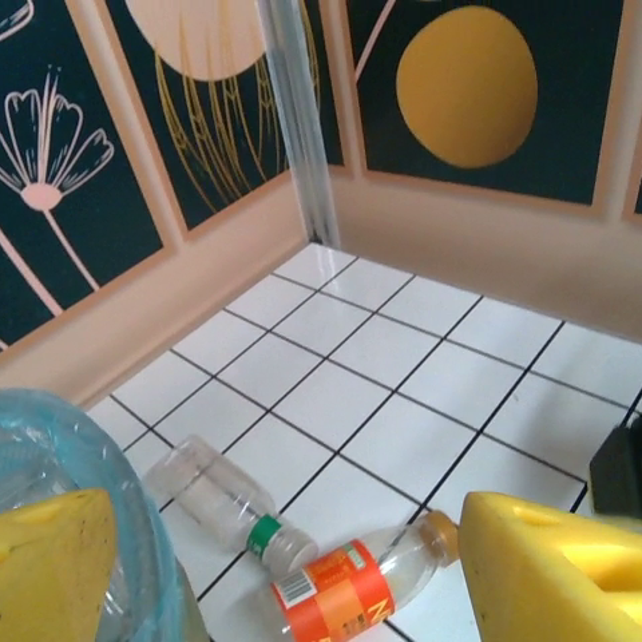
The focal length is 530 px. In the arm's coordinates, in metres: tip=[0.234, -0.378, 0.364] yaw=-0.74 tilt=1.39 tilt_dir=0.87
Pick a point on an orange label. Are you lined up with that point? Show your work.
Orange label: at (339, 595)
Going straight down, the gripper lands: below the picture
Offset right in the picture ≈ -0.018 m
Offset up in the picture ≈ 0.128 m
Picture right, in the arm's axes = (cos(yaw), sin(yaw)) = (cos(-0.74), sin(-0.74)) = (0.738, -0.674)
Picture up, in the arm's axes = (-sin(yaw), cos(yaw)) = (0.674, 0.738)
Move = offset right × picture right + offset up × picture up = -0.018 × (0.738, -0.674) + 0.128 × (0.674, 0.738) = (0.073, 0.107) m
New position = tip + move = (0.234, -0.378) + (0.073, 0.107) = (0.307, -0.271) m
Length of the move = √(0.073² + 0.107²) = 0.130 m
Lined up (within 0.02 m)? 0.130 ≥ 0.02, so no
